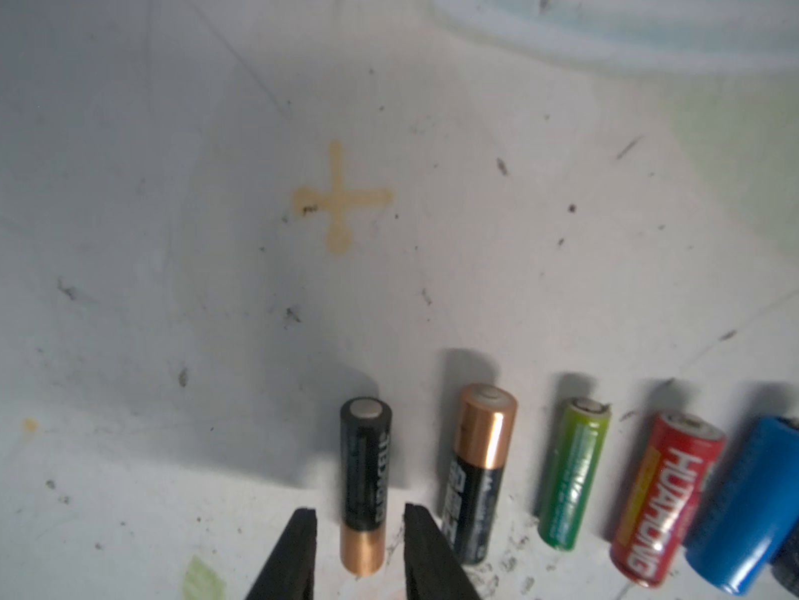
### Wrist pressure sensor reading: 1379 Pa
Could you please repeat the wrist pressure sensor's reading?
1379 Pa

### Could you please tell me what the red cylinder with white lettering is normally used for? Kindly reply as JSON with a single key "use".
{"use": "powering small electronic devices"}

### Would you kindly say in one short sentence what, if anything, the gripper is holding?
The gripper does not appear to be holding anything.

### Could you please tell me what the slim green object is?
A green battery

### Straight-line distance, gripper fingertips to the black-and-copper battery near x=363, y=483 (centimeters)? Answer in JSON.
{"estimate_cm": 1.1}

